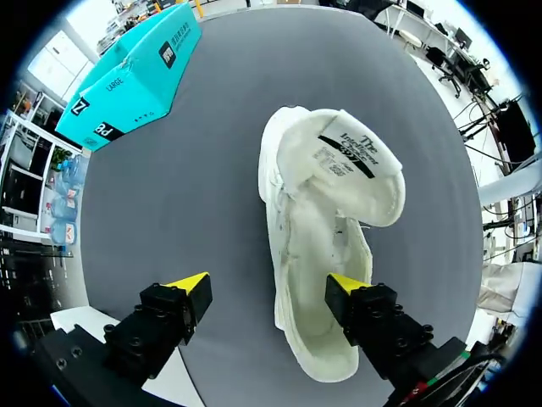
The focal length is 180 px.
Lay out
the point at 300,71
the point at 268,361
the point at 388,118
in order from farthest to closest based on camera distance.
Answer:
the point at 300,71 → the point at 388,118 → the point at 268,361

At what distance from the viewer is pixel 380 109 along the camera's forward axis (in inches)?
9.38

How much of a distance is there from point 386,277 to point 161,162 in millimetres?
385

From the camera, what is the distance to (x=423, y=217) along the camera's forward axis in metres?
0.203

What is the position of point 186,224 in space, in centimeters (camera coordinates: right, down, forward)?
(-11.4, 2.2, 22.8)

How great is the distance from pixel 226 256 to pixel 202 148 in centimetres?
16.0

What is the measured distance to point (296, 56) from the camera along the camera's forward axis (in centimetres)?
27.5

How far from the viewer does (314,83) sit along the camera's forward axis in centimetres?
25.6

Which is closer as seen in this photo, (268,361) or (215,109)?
(268,361)

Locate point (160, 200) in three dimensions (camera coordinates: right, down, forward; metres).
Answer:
(-0.167, -0.011, 0.238)

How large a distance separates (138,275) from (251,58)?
1.529ft

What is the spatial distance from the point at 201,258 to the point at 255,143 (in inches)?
6.81

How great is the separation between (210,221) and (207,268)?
6.2cm

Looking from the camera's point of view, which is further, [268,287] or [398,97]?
[398,97]

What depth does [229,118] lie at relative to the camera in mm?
253

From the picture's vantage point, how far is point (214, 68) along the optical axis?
0.284 metres

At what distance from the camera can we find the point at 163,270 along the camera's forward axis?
0.720ft

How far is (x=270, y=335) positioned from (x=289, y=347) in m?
0.033

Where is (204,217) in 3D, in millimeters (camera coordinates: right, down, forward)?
(-87, 13, 228)

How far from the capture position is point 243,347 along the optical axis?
193 millimetres

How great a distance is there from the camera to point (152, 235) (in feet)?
0.754

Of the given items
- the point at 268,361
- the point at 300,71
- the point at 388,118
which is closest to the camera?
the point at 268,361

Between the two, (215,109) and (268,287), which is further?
(215,109)
